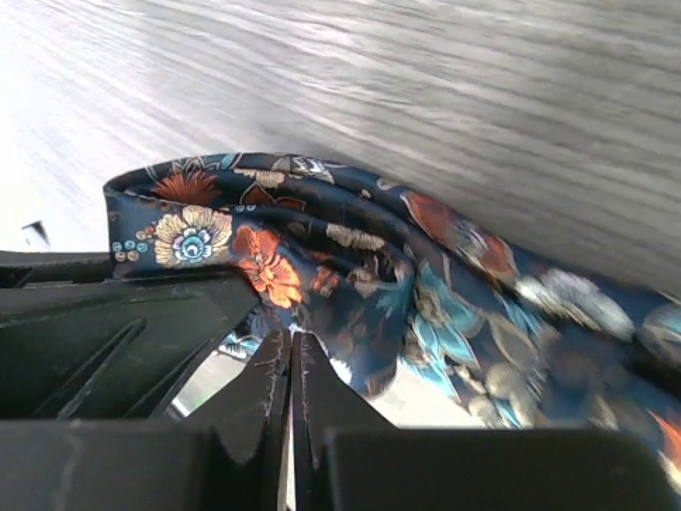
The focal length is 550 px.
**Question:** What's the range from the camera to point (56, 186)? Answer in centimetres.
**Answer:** 40.6

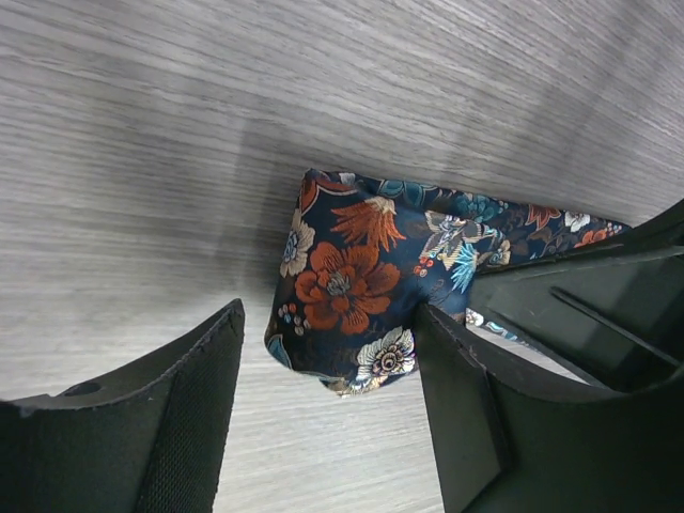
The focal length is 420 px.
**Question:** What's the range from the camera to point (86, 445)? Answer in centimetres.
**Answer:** 5.3

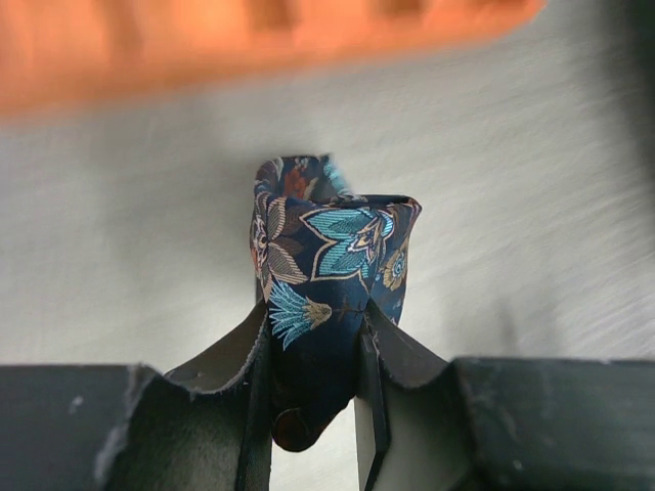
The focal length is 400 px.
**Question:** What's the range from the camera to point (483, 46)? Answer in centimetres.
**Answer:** 31.9

